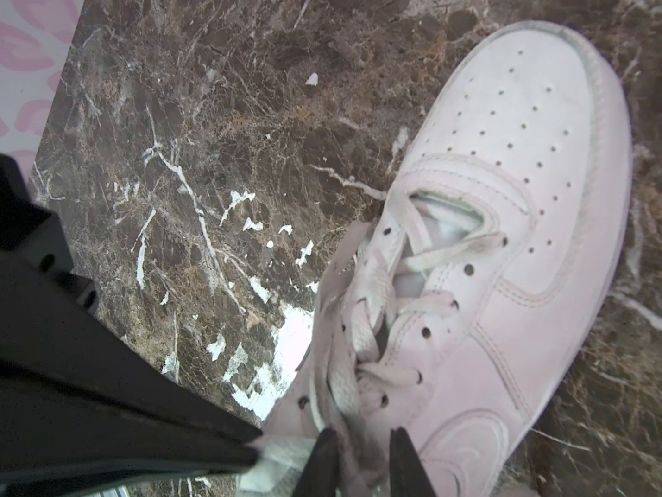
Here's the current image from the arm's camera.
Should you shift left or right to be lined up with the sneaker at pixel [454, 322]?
Right.

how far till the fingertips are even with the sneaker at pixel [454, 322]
2.6 centimetres.

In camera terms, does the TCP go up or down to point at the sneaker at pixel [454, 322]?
Up.

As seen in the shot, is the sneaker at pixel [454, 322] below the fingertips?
No.

